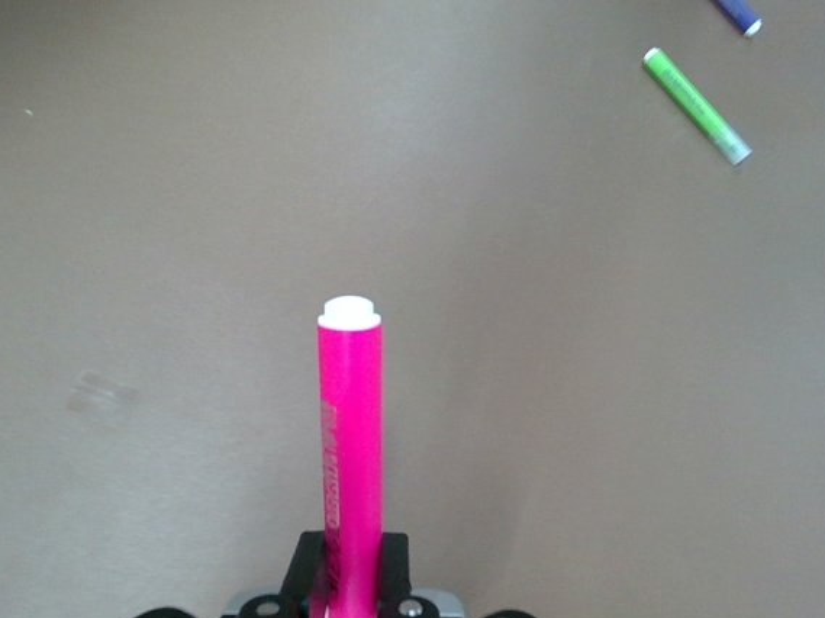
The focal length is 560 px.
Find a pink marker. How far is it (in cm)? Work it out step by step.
Pixel: (348, 325)
Edge pixels: (324, 478), (380, 478)
Span in the image = 380 - 324 = 56 px
True span ≈ 1.4 cm
Distance from the camera = focal length · true span / span in the image = 560 · 1.4 / 56 = 14.0 cm
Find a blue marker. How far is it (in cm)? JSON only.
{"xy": [748, 25], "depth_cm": 58.3}
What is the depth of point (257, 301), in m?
0.334
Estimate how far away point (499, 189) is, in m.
0.416
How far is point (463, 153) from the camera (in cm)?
42.1
